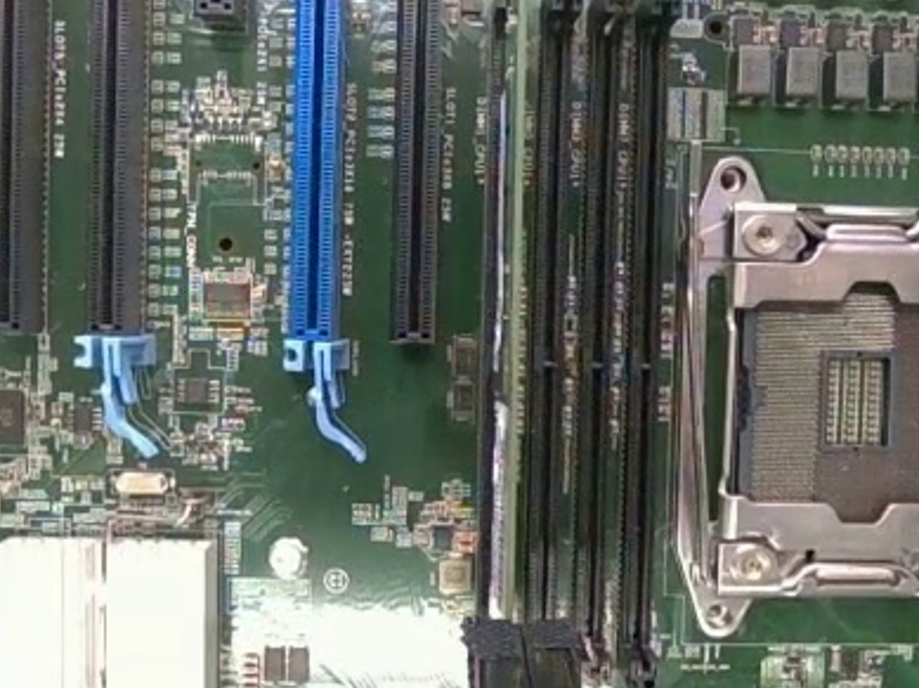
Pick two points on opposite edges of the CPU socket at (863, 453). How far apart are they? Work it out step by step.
True size ~ 8.3 cm
Edges: (863, 209), (863, 596)
Apparent size = 596 - 209 = 387 px
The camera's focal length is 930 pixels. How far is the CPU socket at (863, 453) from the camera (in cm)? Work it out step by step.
Depth = focal length * true size / apparent size = 930 * 8.3 / 387 = 19.9 cm
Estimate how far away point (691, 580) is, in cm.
20.1
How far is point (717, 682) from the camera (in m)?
0.20
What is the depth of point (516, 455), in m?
0.20
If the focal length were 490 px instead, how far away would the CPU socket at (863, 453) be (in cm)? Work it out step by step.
Depth = focal length * true size / apparent size = 490 * 8.3 / 387 = 10.5 cm
